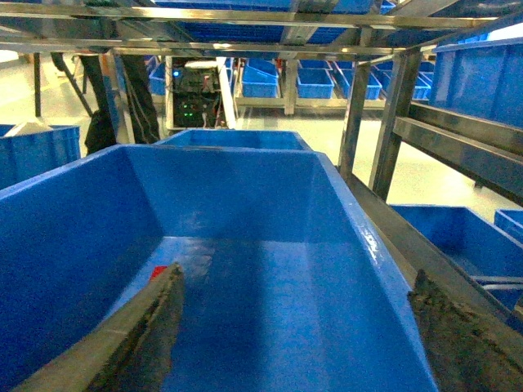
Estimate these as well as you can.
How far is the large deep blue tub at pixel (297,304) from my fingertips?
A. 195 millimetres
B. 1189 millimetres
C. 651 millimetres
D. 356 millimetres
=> D. 356 millimetres
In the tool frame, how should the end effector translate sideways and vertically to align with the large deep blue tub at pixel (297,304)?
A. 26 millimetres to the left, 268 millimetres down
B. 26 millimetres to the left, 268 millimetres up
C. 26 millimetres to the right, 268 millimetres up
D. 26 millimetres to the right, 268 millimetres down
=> D. 26 millimetres to the right, 268 millimetres down
